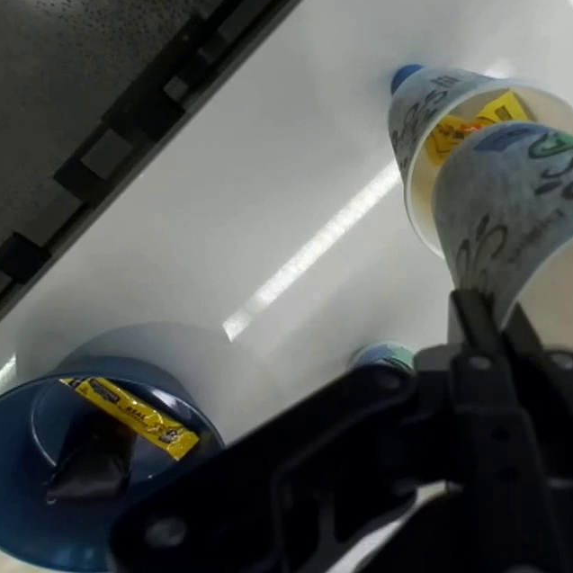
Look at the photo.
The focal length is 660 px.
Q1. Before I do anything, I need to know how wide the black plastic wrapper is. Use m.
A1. 0.051

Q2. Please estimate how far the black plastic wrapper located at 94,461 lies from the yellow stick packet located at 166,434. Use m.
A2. 0.056

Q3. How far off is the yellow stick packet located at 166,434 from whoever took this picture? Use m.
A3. 0.496

